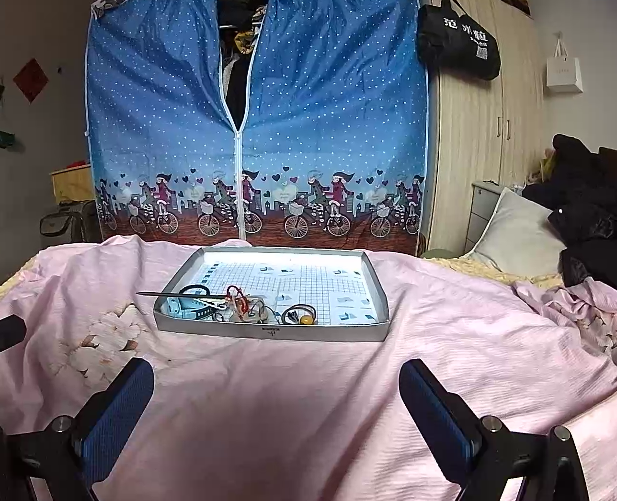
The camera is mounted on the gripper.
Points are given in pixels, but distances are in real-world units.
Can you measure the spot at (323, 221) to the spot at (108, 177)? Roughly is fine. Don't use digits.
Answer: One hundred one centimetres.
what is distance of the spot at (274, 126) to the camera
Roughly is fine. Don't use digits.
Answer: One hundred seven centimetres.
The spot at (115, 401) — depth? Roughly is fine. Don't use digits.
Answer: Seven centimetres.
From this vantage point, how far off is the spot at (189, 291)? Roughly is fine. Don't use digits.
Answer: Fifty centimetres.
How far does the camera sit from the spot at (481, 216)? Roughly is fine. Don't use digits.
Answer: One hundred seventeen centimetres.
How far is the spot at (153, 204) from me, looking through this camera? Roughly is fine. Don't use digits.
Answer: One hundred sixteen centimetres.
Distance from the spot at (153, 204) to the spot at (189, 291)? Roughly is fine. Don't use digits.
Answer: Eighty-six centimetres.
